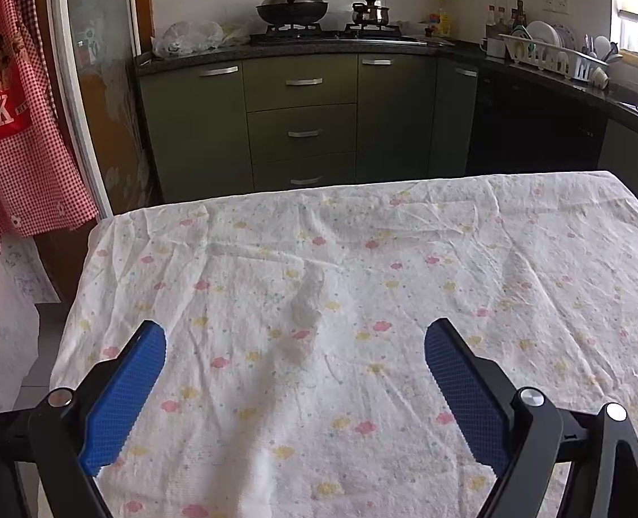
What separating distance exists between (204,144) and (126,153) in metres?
0.374

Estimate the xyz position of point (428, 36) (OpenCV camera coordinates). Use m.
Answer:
(0.589, -1.122, 1.453)

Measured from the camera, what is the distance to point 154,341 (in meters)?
0.101

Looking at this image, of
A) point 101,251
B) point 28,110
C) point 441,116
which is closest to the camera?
point 101,251

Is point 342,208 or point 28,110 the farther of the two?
point 28,110

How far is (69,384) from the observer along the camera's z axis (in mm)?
159

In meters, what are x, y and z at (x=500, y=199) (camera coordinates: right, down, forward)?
(0.174, -0.053, 0.296)

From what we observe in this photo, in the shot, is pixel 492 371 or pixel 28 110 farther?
pixel 28 110

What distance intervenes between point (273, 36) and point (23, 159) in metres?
1.196

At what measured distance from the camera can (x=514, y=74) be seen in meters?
0.939

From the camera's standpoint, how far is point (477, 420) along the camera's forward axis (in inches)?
3.07

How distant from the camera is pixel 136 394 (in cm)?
8.5

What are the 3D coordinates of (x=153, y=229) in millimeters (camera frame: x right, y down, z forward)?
(-128, -22, 249)

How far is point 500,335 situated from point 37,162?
88.6 cm

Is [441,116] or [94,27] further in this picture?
[441,116]

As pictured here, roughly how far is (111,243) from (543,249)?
1.185ft

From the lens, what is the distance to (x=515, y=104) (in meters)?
0.993

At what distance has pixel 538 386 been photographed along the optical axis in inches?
6.44

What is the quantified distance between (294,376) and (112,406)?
116 millimetres

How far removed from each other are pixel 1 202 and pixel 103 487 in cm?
85.3

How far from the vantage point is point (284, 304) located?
0.718 ft

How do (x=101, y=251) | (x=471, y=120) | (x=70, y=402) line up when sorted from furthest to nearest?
(x=471, y=120) → (x=101, y=251) → (x=70, y=402)

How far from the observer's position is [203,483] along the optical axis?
128mm
